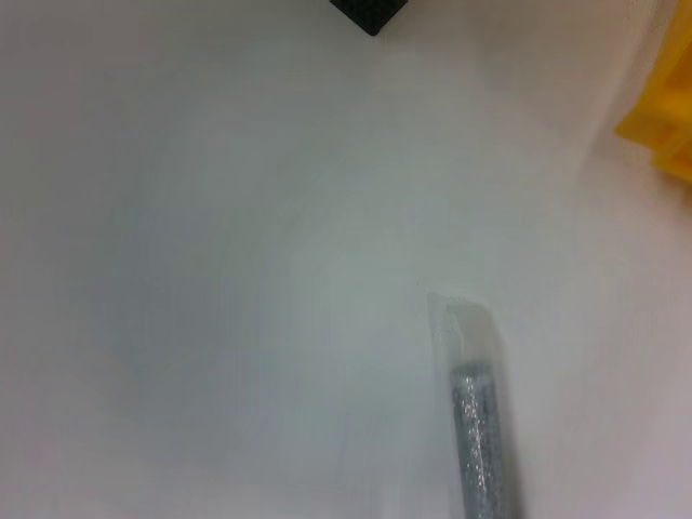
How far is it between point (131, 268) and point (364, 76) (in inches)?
4.27

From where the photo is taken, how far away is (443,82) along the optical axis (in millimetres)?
240

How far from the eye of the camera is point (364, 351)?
0.22 metres

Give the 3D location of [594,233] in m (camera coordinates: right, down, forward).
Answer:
(0.084, -0.010, 0.229)

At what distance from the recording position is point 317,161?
9.27 inches

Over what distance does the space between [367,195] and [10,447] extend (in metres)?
0.15

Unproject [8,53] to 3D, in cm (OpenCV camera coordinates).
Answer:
(-12.8, -7.7, 24.5)

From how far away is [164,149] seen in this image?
237 mm

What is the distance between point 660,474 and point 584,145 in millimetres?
113

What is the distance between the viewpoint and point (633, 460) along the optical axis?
215 millimetres

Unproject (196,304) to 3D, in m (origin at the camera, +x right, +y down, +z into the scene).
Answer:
(-0.054, 0.015, 0.227)

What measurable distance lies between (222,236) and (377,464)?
3.71 inches

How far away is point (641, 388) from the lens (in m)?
0.22

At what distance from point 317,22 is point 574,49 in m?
0.10

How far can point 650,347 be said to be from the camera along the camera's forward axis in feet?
0.73

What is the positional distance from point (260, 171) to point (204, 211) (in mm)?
24

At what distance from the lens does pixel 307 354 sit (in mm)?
223

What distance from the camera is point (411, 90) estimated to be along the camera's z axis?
0.24 meters
